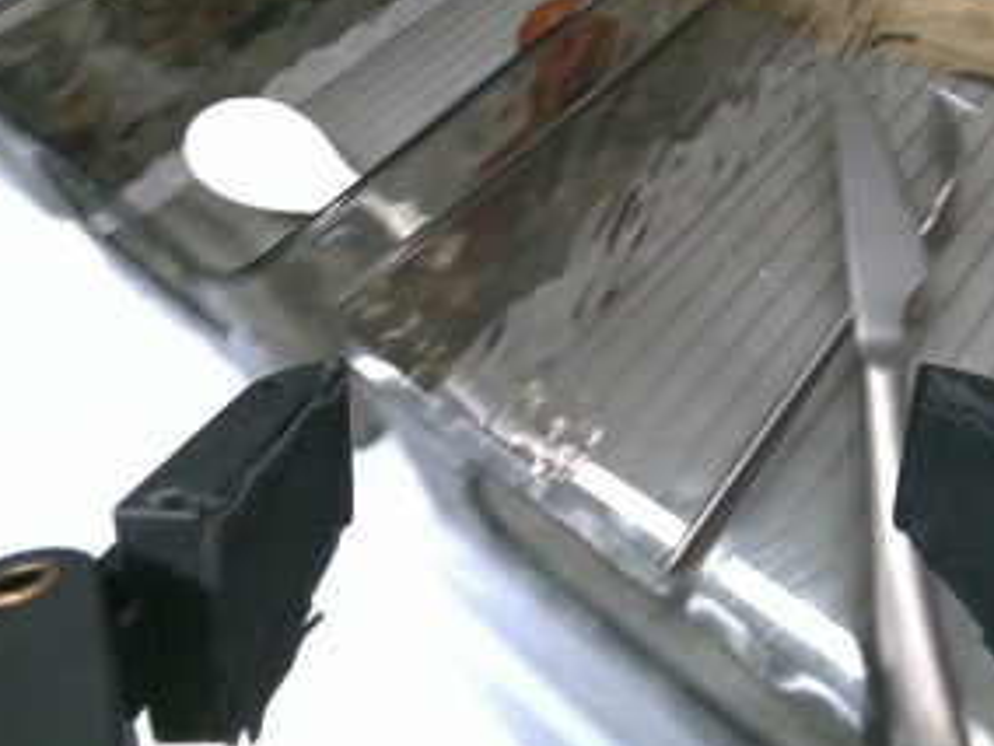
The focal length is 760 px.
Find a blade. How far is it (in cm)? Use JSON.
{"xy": [880, 243], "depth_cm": 23.3}
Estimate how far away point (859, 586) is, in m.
0.174
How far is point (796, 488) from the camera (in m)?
0.190
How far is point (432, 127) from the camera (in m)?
0.176
